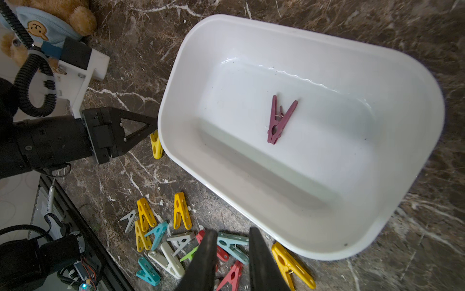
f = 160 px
The photo shows the yellow clothespin at x=286, y=262, relative to the orange-yellow clothespin at x=181, y=212, on the right.
Toward the shallow white plastic box at x=320, y=187, the half-hidden pale teal plastic clothespin at x=228, y=240 must move in the image in this vertical direction: up.
If the orange-yellow clothespin at x=181, y=212 were picked up and set down at the shallow white plastic box at x=320, y=187, it would have traveled across the image to the right.
Since the half-hidden pale teal plastic clothespin at x=228, y=240 won't move, the shallow white plastic box at x=320, y=187 must go to the left in the image to meet it.
